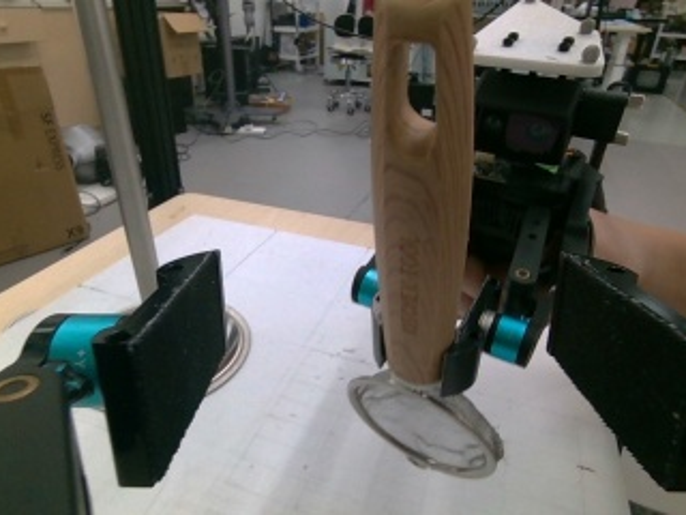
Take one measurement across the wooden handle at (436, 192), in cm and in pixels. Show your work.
Actual span ≈ 2.3 cm
Edges: (374, 192), (470, 192)
Apparent span = 470 - 374 = 96 px
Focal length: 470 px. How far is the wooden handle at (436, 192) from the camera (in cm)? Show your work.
Depth = focal length × actual span / apparent span = 470 × 2.3 / 96 = 11.3 cm
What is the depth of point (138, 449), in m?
0.070
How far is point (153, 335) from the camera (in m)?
0.073
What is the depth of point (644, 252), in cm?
25.8
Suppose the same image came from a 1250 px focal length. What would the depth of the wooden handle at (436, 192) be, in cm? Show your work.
Depth = focal length × actual span / apparent span = 1250 × 2.3 / 96 = 29.9 cm
